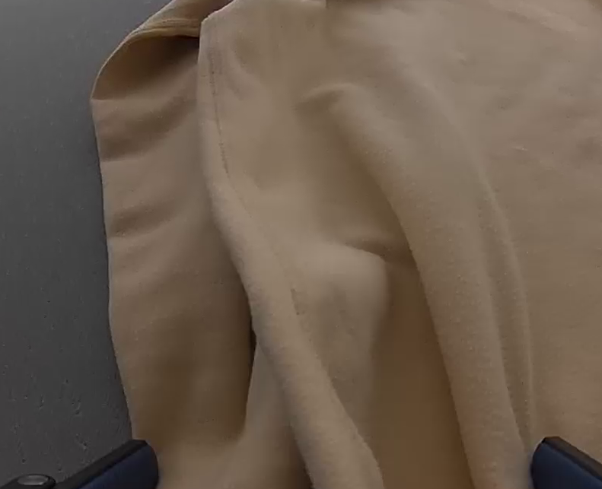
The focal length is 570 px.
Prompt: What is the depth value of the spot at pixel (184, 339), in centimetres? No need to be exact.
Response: 17 centimetres

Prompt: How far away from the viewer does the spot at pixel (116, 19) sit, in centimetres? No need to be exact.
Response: 34 centimetres

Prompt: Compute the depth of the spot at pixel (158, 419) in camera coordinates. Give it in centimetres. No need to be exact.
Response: 15 centimetres

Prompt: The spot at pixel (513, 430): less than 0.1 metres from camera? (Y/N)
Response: N

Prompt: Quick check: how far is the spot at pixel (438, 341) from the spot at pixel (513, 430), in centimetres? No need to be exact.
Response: 3 centimetres

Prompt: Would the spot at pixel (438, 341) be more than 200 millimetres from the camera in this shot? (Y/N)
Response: N

